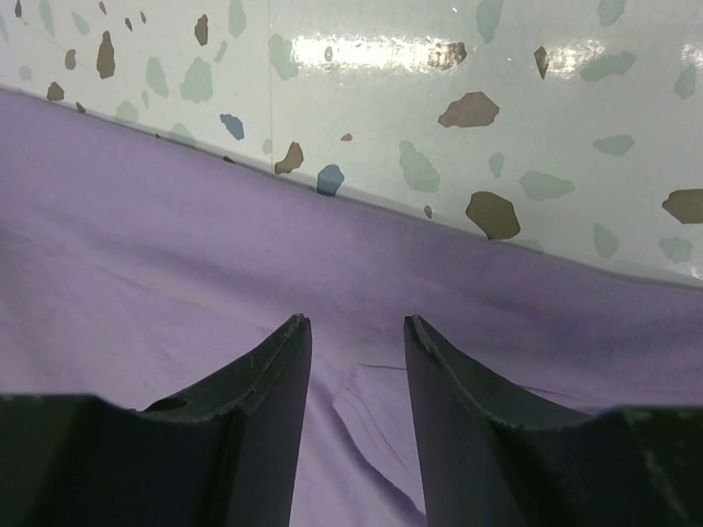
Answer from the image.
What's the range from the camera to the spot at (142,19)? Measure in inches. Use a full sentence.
The range from the camera to the spot at (142,19) is 8.1 inches.
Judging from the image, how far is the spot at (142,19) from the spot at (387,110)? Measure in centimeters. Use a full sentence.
A straight line from the spot at (142,19) to the spot at (387,110) would be 13.7 centimeters long.
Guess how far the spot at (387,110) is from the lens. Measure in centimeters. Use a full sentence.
The spot at (387,110) has a depth from the camera of 16.5 centimeters.
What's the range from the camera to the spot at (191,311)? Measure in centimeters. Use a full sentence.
Relative to the camera, the spot at (191,311) sits at a depth of 26.6 centimeters.
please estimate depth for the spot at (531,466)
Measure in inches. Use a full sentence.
Relative to the camera, the spot at (531,466) sits at a depth of 1.9 inches.
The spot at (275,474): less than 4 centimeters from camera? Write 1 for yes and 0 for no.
0
